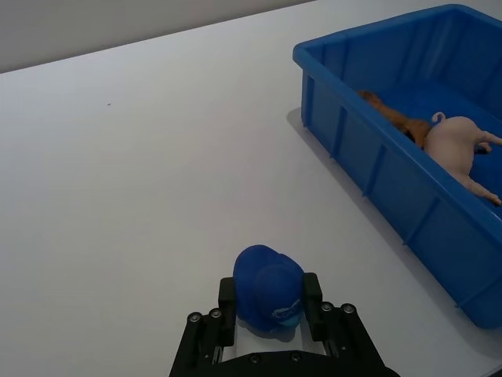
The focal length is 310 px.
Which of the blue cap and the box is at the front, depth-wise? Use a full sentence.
Comparing the blue cap and the box, the smaller distance from the camera belongs to the blue cap.
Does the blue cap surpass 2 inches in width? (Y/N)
N.
